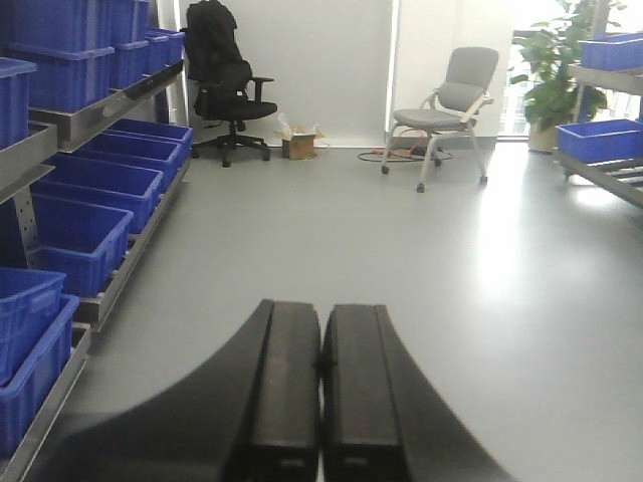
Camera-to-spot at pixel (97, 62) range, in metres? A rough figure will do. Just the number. 1.4
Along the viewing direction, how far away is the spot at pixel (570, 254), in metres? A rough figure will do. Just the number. 2.3
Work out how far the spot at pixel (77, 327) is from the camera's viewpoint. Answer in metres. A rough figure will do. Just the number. 1.3
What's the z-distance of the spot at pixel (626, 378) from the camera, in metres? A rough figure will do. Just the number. 1.5
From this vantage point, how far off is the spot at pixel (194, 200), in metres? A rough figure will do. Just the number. 3.0
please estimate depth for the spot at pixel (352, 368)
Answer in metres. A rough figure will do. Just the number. 0.1
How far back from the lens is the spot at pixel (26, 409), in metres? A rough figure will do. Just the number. 1.0
